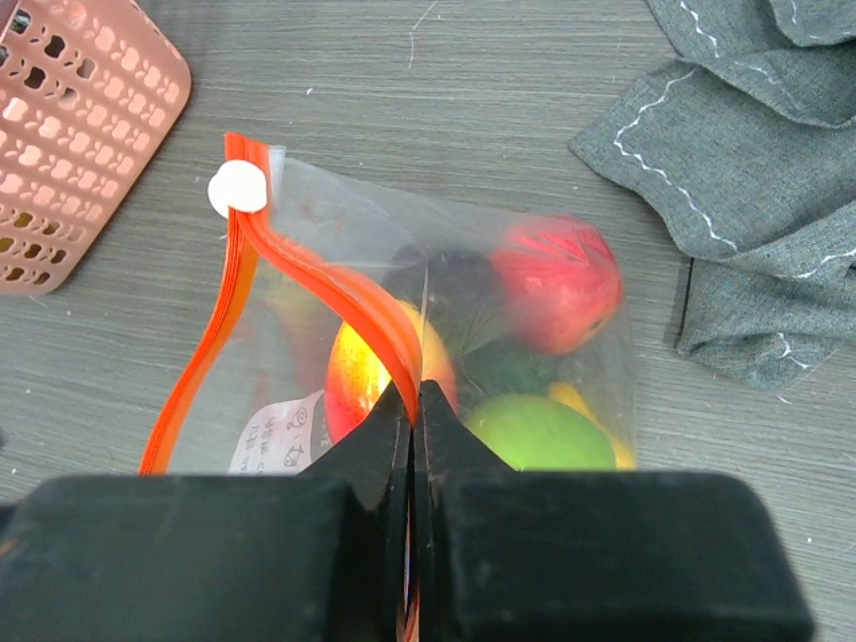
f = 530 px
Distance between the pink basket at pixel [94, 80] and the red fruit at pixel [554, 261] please About 0.323 meters.
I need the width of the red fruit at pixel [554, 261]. Roughly 0.077 meters.
